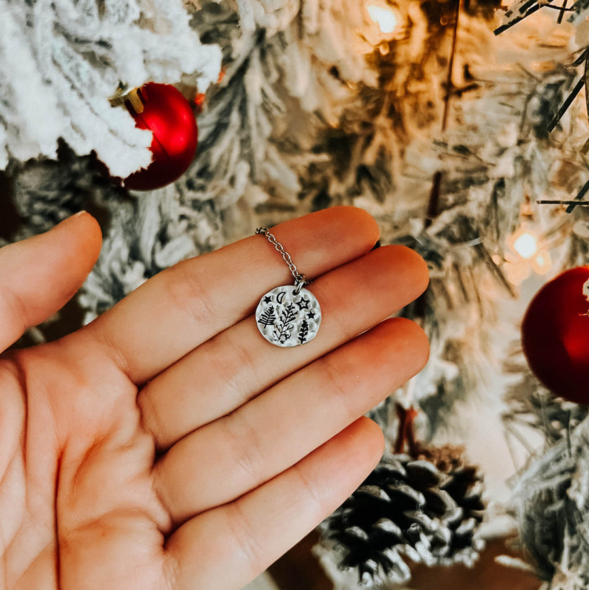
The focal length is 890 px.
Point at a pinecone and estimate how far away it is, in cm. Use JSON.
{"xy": [410, 516], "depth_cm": 38.7}
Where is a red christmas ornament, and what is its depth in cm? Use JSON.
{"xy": [165, 134], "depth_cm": 36.9}
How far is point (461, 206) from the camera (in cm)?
41.5
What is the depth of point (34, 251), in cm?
33.7
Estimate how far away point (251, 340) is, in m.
0.36
